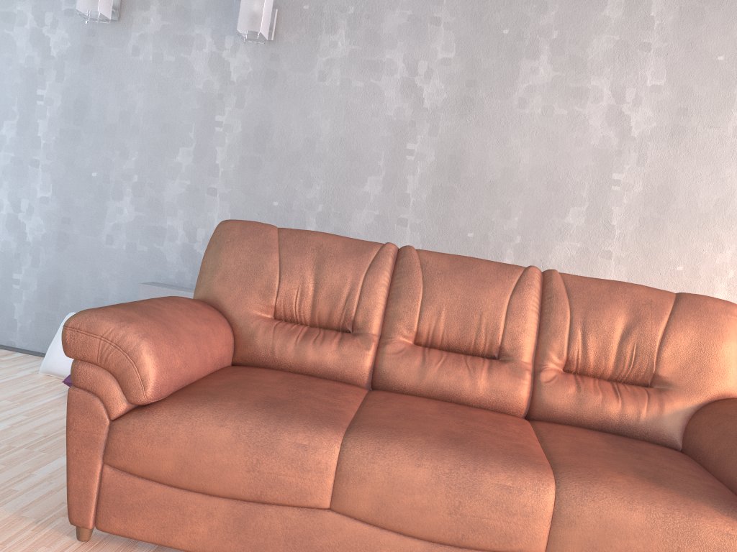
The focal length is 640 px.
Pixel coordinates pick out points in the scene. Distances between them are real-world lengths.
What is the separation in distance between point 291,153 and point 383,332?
1.45 m

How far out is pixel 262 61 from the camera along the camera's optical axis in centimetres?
341

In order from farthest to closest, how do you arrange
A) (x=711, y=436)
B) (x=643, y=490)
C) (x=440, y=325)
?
1. (x=440, y=325)
2. (x=711, y=436)
3. (x=643, y=490)

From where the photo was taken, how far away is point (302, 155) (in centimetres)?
341

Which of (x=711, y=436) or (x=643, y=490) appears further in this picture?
(x=711, y=436)

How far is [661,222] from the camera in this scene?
3.20 meters

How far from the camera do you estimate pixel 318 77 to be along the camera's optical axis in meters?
3.38

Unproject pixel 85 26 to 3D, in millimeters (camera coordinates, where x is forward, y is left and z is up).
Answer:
(3530, 1566, 1383)

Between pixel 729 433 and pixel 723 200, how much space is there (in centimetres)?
164

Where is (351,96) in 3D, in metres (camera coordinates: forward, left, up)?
(3.36, 0.09, 0.95)

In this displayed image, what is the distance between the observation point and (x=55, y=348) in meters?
3.29

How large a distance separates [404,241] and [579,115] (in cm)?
109

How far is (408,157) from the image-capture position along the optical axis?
334cm

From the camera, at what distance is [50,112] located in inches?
141

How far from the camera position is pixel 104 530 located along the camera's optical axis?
5.76 feet

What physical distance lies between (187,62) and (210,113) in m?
0.31

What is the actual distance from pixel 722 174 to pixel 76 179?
3.41 metres

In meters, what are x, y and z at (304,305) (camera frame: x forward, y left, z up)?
(2.39, 0.24, -0.11)

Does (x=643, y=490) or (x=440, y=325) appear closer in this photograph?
(x=643, y=490)

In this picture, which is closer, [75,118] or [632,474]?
[632,474]

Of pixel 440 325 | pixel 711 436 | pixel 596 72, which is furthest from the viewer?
pixel 596 72

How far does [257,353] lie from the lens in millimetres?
2291

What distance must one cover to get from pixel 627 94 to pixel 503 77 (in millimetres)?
621
